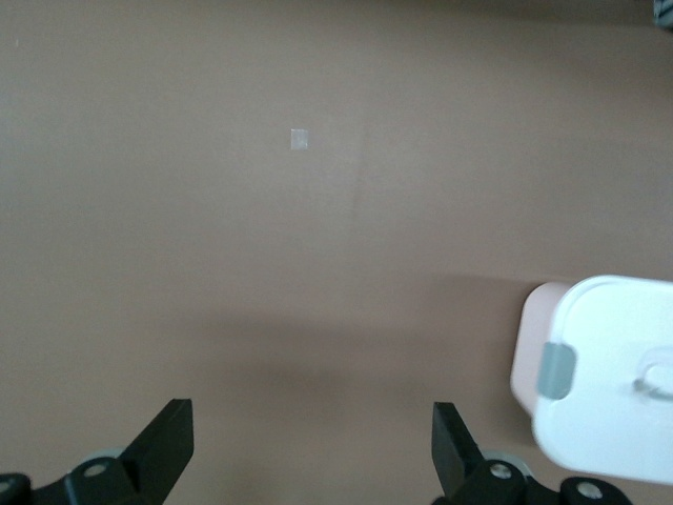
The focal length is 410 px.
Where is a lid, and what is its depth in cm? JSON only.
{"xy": [604, 409], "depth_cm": 48.4}
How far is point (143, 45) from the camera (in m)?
0.57
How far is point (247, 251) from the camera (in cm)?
60.8
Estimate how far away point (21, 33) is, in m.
0.57
